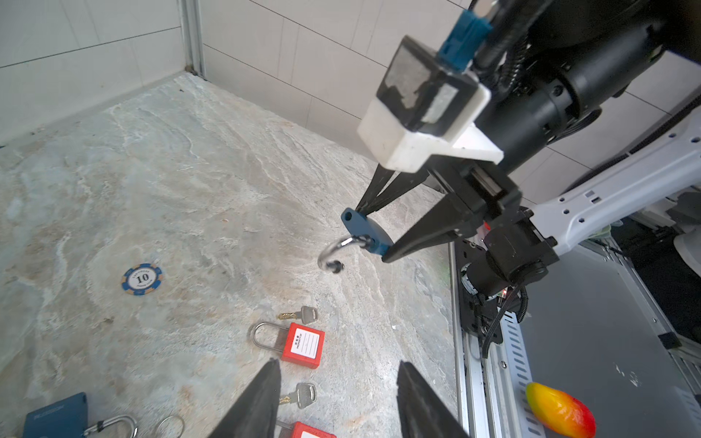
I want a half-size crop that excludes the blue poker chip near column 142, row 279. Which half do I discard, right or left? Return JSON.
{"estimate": "left"}
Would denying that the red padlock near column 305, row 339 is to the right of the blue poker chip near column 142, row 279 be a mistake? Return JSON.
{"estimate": "yes"}
